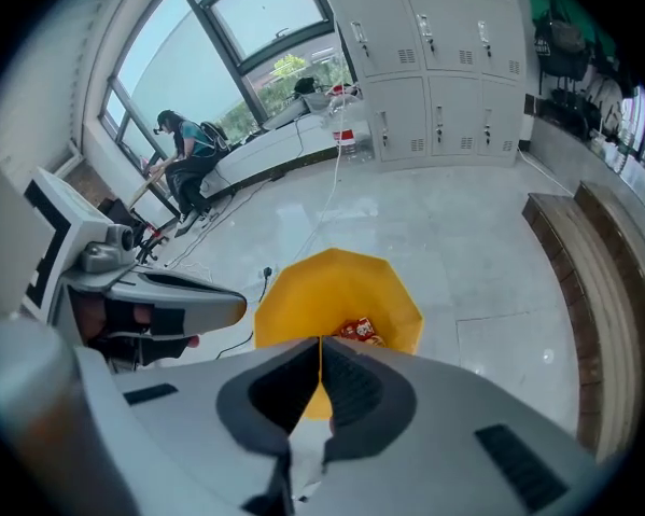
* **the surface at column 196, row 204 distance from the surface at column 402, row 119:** 177.4 cm
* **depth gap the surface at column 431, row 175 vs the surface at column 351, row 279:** 43.3 cm
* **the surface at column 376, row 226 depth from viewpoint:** 65.0 cm
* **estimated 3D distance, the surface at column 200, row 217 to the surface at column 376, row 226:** 168.5 cm
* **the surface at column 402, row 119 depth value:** 62.4 cm
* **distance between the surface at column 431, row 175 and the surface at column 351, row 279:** 85.3 cm
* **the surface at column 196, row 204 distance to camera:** 130.4 cm
